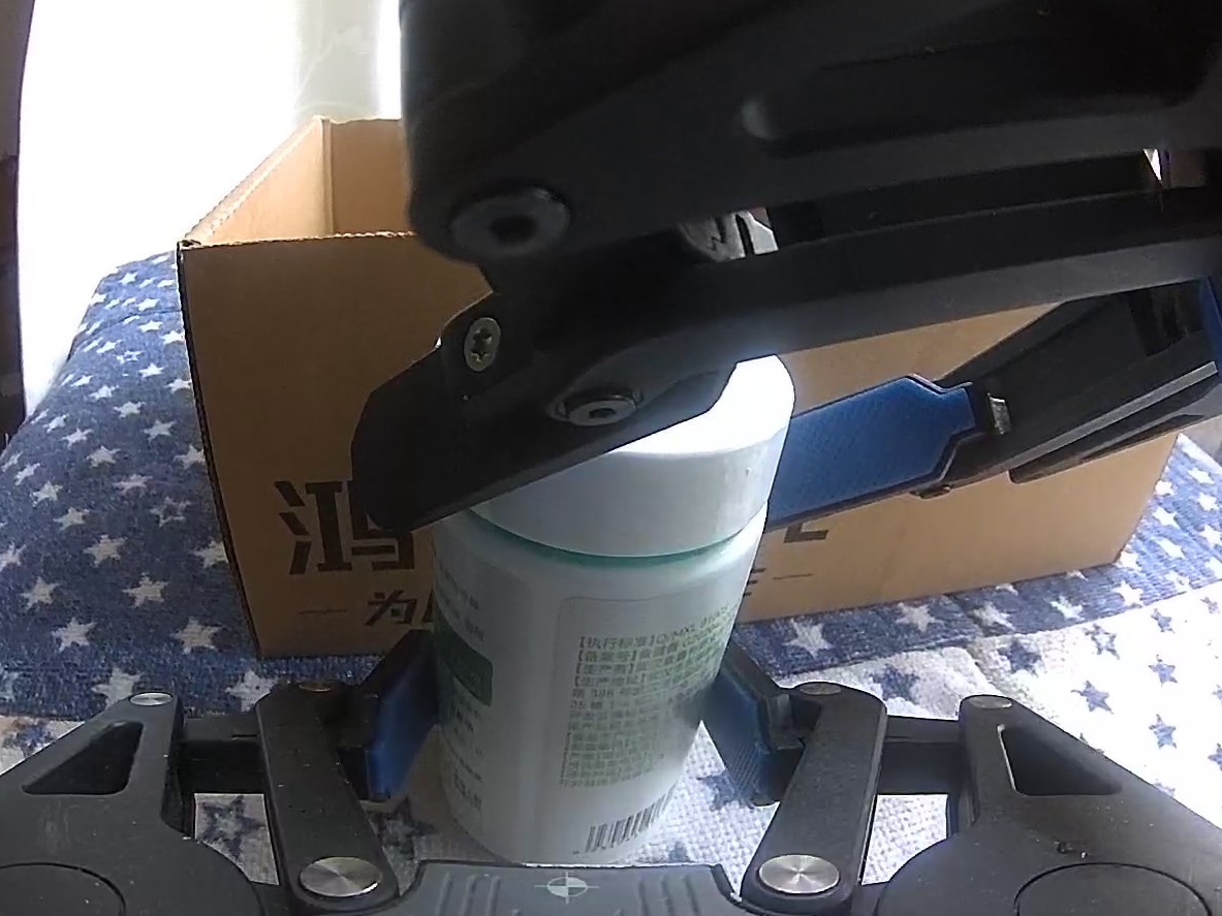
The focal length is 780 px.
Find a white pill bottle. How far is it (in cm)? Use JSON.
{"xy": [588, 594], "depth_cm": 9.8}
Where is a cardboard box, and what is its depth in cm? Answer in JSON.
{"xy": [323, 286], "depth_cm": 16.6}
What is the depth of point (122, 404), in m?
0.37
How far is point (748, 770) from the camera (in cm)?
10.4
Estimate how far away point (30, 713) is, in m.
0.21
